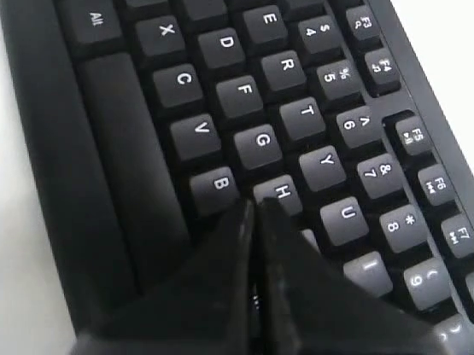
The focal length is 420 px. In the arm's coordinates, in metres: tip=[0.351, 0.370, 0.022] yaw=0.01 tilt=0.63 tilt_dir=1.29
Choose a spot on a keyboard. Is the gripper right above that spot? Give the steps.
Keyboard: at (193, 78)
Where the gripper would land: (245, 249)
Gap right in the picture ≈ -0.018 m
Gap up in the picture ≈ 0.056 m
Picture right, in the arm's axes = (cos(yaw), sin(yaw)) = (cos(0.01), sin(0.01)) = (1.000, 0.010)
Picture up, in the arm's axes = (-sin(yaw), cos(yaw)) = (-0.010, 1.000)
Move = gap right × picture right + gap up × picture up = -0.018 × (1.000, 0.010) + 0.056 × (-0.010, 1.000) = (-0.019, 0.056) m
New position = tip + move = (0.351, 0.370) + (-0.019, 0.056) = (0.332, 0.426) m
Length of the move = √((-0.019)² + 0.056²) = 0.059 m
Lined up (within 0.02 m)? 0.059 ≥ 0.02, so no
